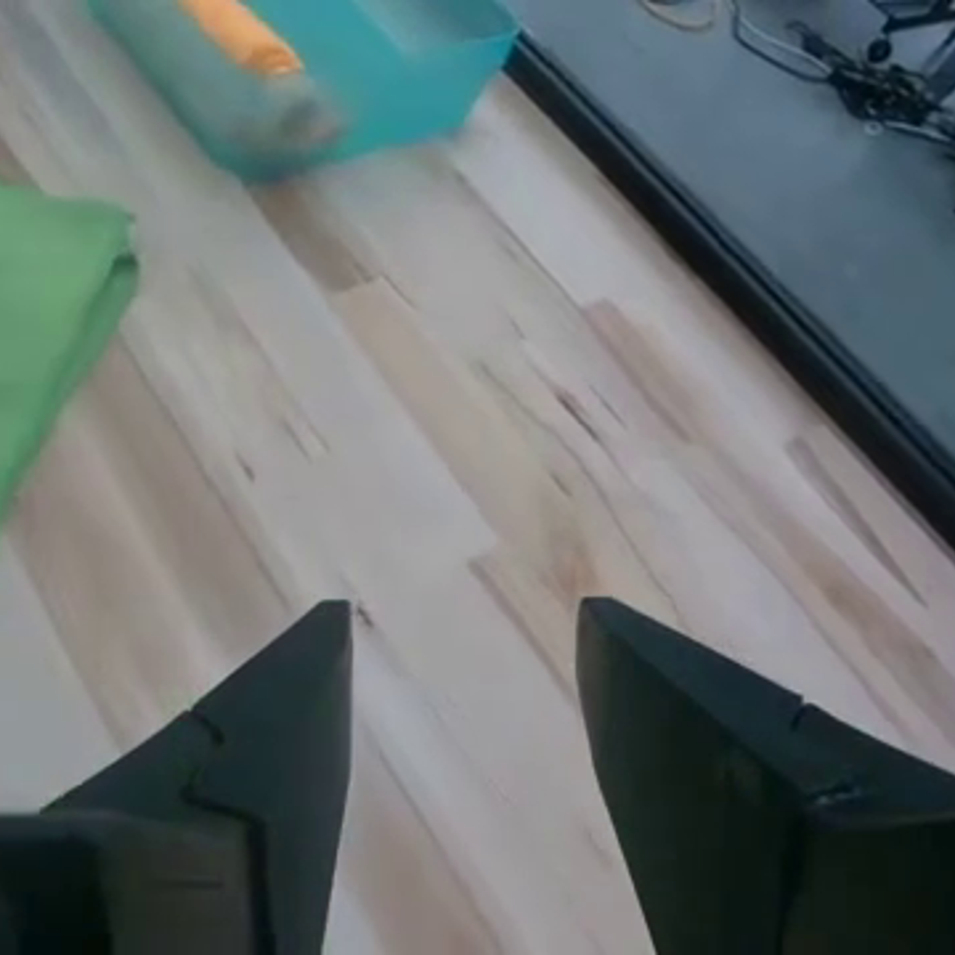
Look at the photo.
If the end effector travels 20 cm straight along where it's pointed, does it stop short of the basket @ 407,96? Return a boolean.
true

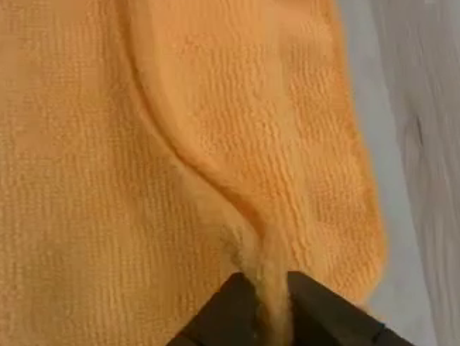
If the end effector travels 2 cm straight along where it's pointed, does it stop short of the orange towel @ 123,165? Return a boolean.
true

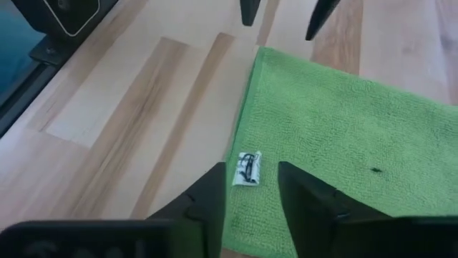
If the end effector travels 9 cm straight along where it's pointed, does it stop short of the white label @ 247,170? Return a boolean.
false

